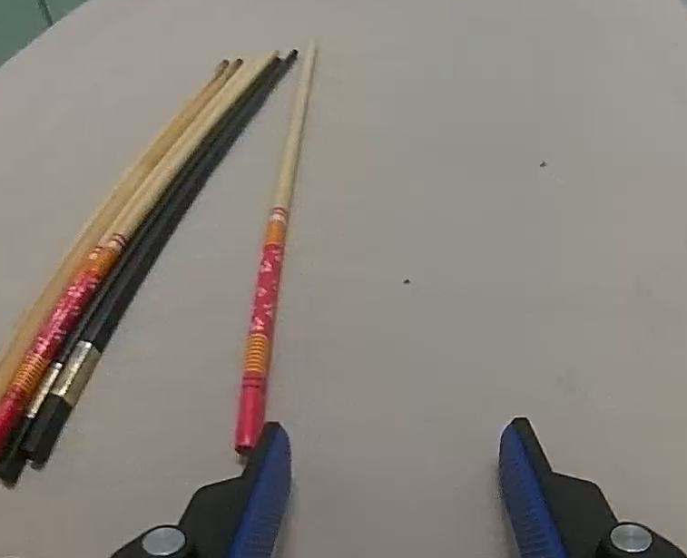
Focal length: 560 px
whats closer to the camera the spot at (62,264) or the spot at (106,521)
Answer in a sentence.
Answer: The nearer to the camera, of the spot at (62,264) and the spot at (106,521), is the spot at (106,521).
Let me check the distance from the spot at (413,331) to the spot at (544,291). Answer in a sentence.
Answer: Taking depth into account, the spot at (413,331) and the spot at (544,291) are 41 mm apart.
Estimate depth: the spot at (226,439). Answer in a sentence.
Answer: The range from the camera to the spot at (226,439) is 140 mm.
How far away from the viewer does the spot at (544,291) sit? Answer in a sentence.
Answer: The distance between the lens and the spot at (544,291) is 154 mm.
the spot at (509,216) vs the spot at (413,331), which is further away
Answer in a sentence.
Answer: Of the spot at (509,216) and the spot at (413,331), the one sitting further away is the spot at (509,216).
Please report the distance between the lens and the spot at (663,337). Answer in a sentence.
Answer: In camera coordinates, the spot at (663,337) has a depth of 136 mm.
